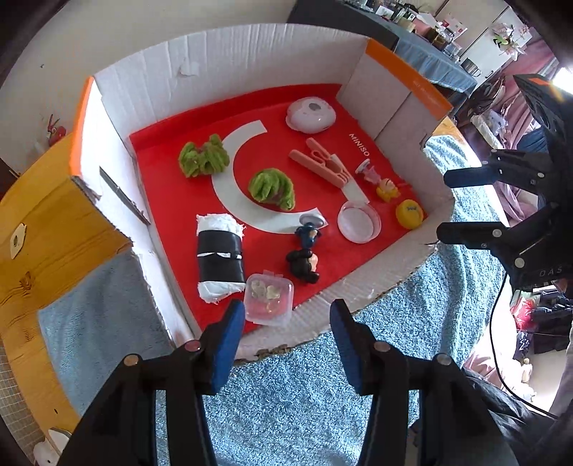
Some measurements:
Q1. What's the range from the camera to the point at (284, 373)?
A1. about 7.2 in

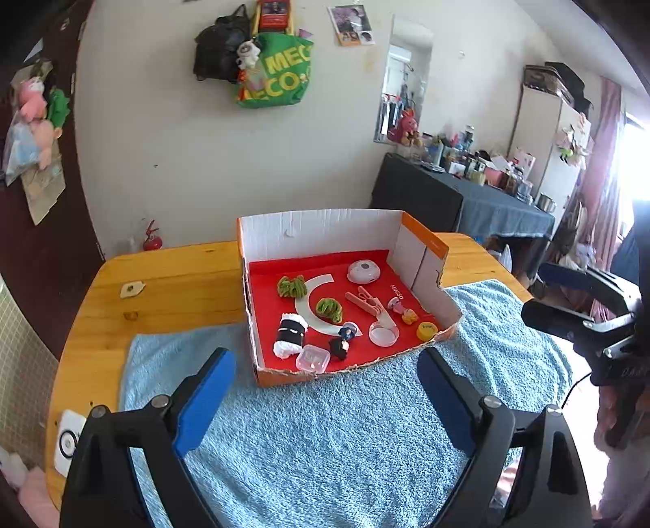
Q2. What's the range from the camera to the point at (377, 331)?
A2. about 13.3 in

